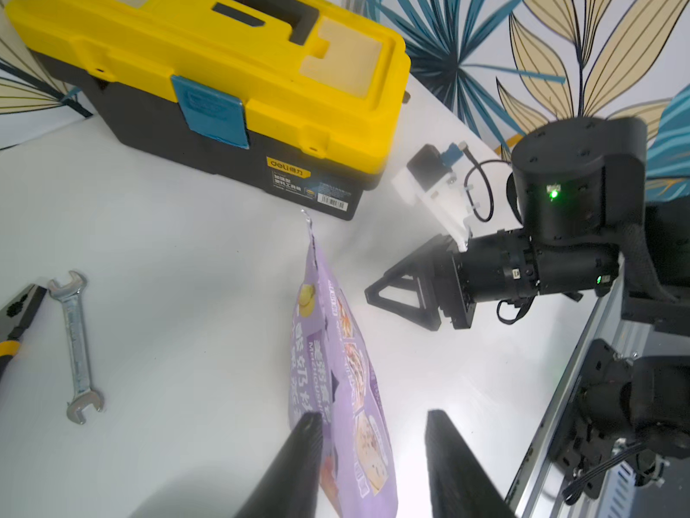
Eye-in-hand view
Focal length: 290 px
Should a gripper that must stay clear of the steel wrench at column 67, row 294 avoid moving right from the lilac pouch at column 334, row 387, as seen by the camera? No
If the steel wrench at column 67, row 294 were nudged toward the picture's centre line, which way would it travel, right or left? Right
